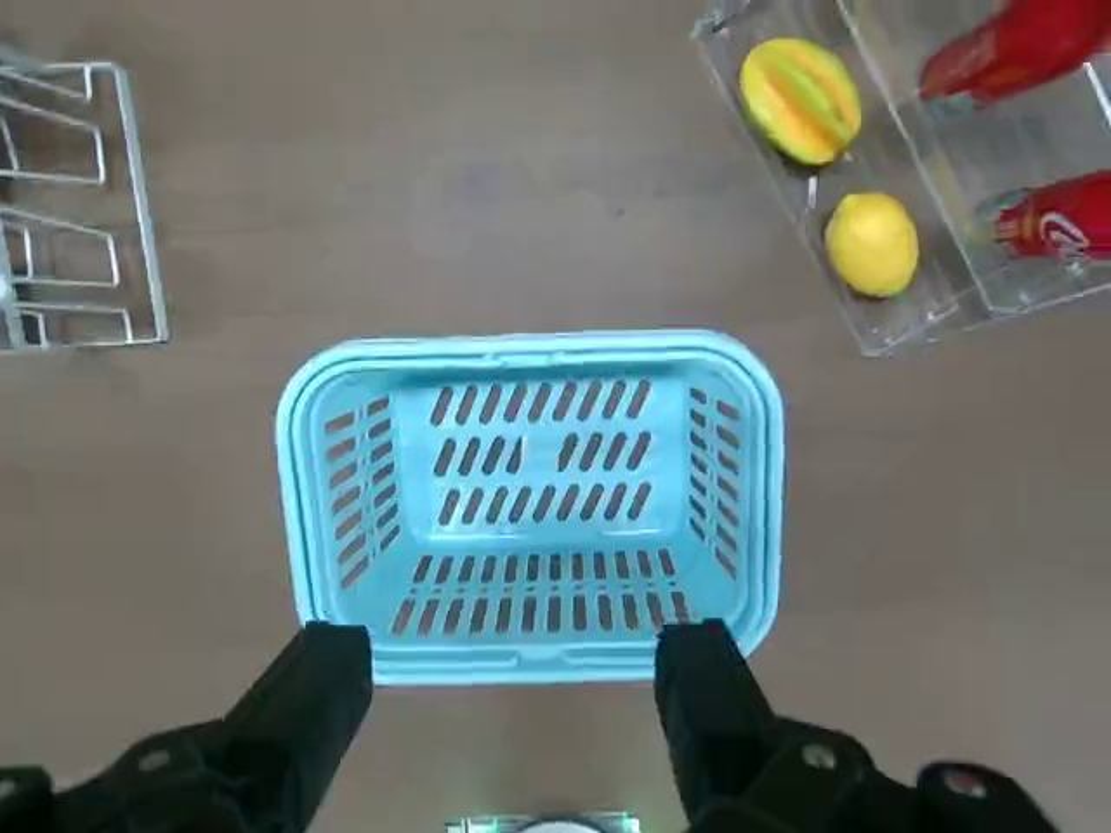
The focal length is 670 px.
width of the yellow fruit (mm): 71
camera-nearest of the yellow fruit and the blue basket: yellow fruit
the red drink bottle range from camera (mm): 405
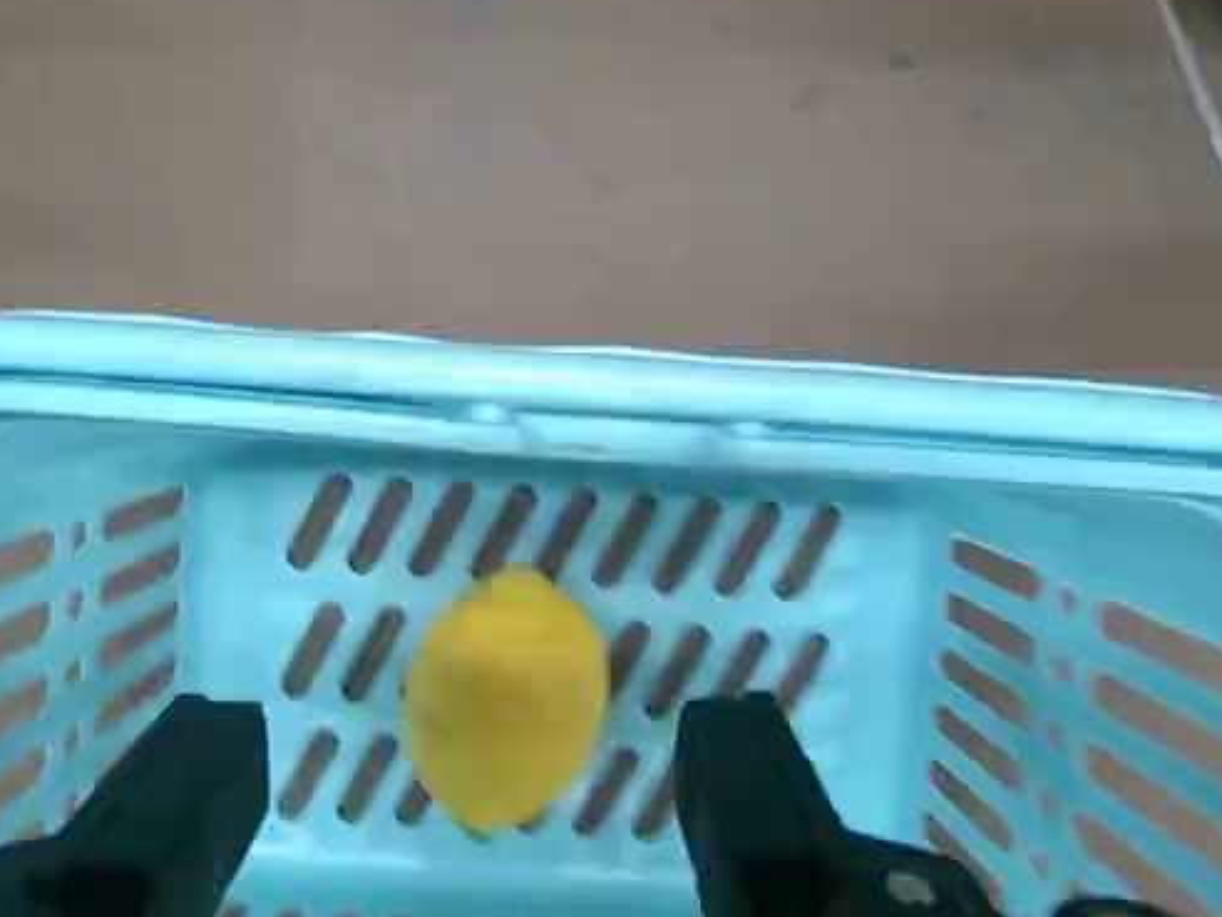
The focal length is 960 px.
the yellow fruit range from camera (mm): 293
